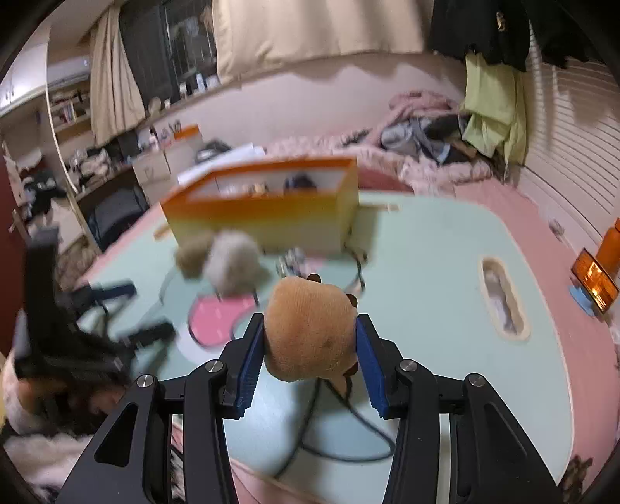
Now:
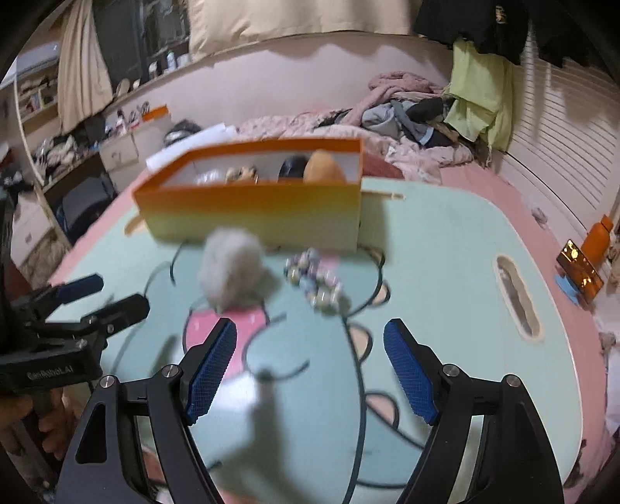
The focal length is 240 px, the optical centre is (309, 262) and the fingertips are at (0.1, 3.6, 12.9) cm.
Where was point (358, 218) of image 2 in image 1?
[344, 225]
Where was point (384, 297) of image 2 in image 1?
[359, 292]
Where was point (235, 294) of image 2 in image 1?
[234, 284]
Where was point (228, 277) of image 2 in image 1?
[228, 269]
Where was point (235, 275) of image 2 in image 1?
[234, 268]
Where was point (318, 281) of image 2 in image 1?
[300, 274]
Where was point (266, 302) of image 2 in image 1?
[258, 290]
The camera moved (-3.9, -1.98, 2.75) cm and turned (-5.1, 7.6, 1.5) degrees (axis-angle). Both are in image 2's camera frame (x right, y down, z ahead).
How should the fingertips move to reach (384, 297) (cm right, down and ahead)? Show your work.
Match in image 1: (359, 292)
Lens distortion: small
Corrected for the turn = (359, 292) rotated by (5.1, -7.6, -1.5) degrees = (327, 269)
Shift in x = 327 − 384 = -57 px
Pixels from centre = 327 − 309 = 18 px
Depth = (focal length × move right − pixels from centre × move ahead) / shift = (240 × (-3.9) − 18 × 2.75) / (-57) = (-936 − 49.5) / (-57) = -985.5 / (-57) = 17.3 cm
Right of the camera ≈ 5.6 cm
Down from the camera ≈ 2.6 cm
Offset = (right, down, depth) − fingertips = (5.6, 2.6, 17.3) − (0.1, 3.6, 12.9) = (5.5, -1.0, 4.4) cm
If I closed now, would that point be between the fingertips? no
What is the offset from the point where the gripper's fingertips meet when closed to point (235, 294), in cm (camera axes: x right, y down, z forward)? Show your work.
Match in image 1: (234, 284)
Lens distortion: small
Corrected for the turn = (234, 284) rotated by (5.1, -7.6, -1.5) degrees = (198, 266)
Shift in x = 198 − 235 = -37 px
Pixels from centre = 198 − 309 = -111 px
Depth = (focal length × move right − pixels from centre × move ahead) / shift = (240 × (-3.9) − (-111) × 2.75) / (-37) = (-936 − (-305.25)) / (-37) = -630.75 / (-37) = 17.0 cm
Right of the camera ≈ -5.6 cm
Down from the camera ≈ 2.4 cm
Offset = (right, down, depth) − fingertips = (-5.6, 2.4, 17.0) − (0.1, 3.6, 12.9) = (-5.7, -1.2, 4.1) cm
If I closed now, would that point be between the fingertips? no
